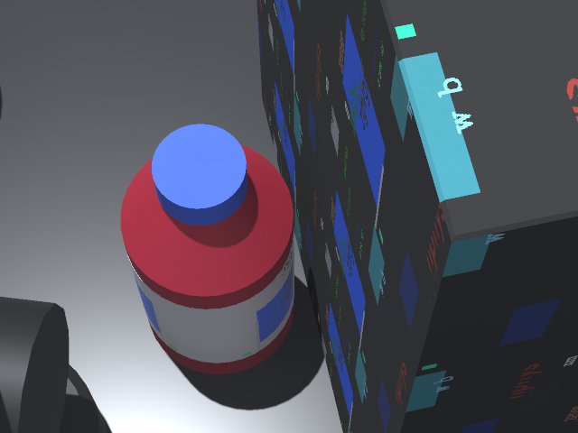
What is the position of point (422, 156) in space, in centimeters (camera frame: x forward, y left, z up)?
(23.4, -2.4, 1.1)

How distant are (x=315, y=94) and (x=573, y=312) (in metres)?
0.122

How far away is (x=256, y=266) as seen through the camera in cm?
43.4

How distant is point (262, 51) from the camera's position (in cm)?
51.6

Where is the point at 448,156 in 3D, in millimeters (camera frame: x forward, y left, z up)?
(229, -28, 11)

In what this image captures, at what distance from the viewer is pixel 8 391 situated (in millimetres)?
378

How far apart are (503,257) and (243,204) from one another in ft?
0.643

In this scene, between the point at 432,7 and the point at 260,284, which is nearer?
the point at 432,7

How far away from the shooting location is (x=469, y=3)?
24.2 centimetres

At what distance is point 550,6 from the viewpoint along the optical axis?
0.794ft

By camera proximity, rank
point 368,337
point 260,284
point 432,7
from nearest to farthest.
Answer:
point 432,7 < point 368,337 < point 260,284

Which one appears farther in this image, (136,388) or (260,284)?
(136,388)

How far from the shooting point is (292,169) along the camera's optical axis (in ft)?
1.610

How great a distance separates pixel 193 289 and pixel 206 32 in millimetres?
181

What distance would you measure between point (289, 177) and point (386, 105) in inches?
9.83

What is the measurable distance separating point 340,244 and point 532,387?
84 millimetres

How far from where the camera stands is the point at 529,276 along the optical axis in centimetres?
24.9

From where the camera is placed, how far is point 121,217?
44.6 cm

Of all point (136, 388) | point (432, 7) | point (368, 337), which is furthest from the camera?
point (136, 388)

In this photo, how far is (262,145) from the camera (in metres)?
0.556

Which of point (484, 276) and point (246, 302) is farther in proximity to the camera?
point (246, 302)

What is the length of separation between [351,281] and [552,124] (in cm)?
15.2

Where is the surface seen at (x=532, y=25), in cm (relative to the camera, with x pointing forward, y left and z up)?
(24.0, -4.5, 3.5)
